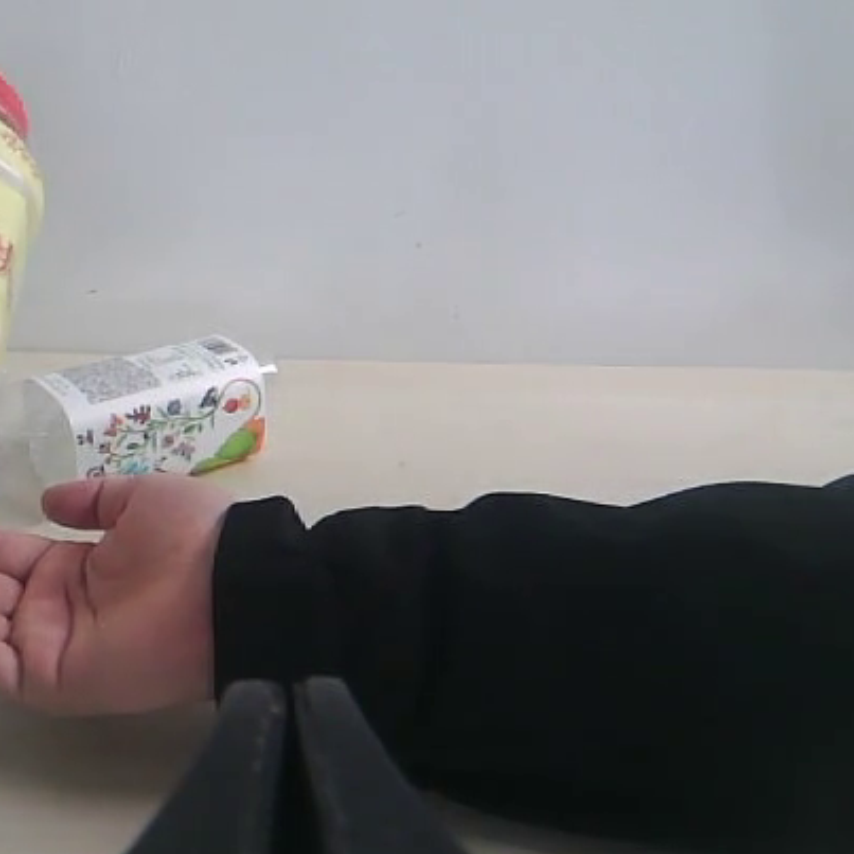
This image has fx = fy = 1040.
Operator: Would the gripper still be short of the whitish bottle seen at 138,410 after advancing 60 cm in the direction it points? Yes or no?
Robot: no
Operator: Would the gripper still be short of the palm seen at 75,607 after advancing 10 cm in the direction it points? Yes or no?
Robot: yes
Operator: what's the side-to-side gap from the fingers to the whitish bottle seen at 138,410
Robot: left by 6.2 cm
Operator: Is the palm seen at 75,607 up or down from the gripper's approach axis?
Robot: down
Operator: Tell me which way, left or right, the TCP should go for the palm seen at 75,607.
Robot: left
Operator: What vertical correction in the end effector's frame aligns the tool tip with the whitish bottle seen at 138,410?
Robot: down by 7.5 cm
